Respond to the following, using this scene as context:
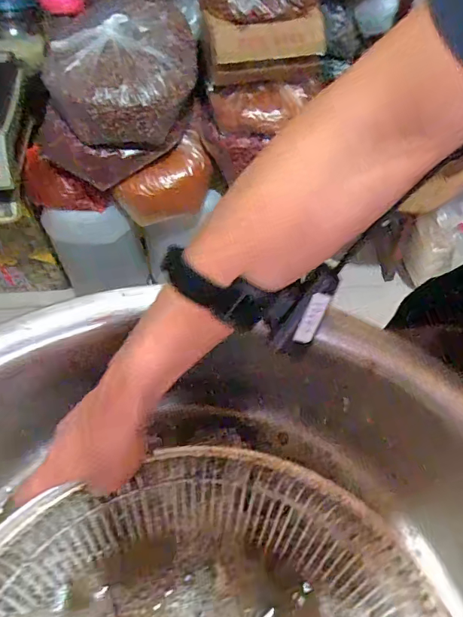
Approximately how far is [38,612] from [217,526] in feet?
0.535

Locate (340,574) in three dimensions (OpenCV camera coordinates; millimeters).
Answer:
(98, 237, 435)

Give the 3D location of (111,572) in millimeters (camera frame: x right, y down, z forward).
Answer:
(-106, 230, 428)

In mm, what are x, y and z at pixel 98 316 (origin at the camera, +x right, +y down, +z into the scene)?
(-113, 5, 391)

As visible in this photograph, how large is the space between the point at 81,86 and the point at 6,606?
77.7cm

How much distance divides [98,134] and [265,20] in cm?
37.5

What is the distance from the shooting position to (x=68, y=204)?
1.009 m

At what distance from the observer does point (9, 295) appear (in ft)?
4.482

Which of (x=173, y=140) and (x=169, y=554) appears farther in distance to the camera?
(x=173, y=140)

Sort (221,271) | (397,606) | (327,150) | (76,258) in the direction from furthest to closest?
1. (76,258)
2. (397,606)
3. (221,271)
4. (327,150)

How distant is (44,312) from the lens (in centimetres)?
38.2

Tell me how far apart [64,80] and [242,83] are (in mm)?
336

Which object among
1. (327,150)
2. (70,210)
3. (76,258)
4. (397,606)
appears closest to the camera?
(327,150)

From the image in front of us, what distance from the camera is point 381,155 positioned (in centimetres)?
25.5

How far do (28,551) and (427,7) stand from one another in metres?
0.502

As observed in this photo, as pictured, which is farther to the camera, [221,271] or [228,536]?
[228,536]

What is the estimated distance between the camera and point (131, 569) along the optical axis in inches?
16.93

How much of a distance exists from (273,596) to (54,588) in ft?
0.625

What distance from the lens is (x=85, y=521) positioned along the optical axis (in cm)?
43.8

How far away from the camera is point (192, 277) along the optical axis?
0.292 meters

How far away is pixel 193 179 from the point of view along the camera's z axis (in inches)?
39.32

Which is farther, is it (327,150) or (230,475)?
(230,475)

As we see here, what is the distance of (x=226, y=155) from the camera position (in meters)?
0.972
